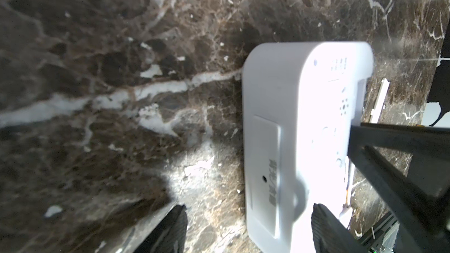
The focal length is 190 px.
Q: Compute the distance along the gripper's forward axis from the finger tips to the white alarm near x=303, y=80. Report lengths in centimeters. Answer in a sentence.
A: Ignoring sideways offset, the white alarm near x=303, y=80 is ahead of the fingertips along the gripper's pointing direction by 1.0 centimeters.
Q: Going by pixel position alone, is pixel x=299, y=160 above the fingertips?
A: Yes.
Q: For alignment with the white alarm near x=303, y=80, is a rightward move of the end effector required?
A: Yes
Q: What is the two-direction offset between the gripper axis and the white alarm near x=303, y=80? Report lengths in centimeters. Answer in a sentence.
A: The alignment correction needed for the white alarm near x=303, y=80 in the end effector's frame is 2.3 centimeters to the right and 6.3 centimeters up.
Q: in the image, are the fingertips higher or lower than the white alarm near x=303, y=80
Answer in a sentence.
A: The fingertips are lower in the image.
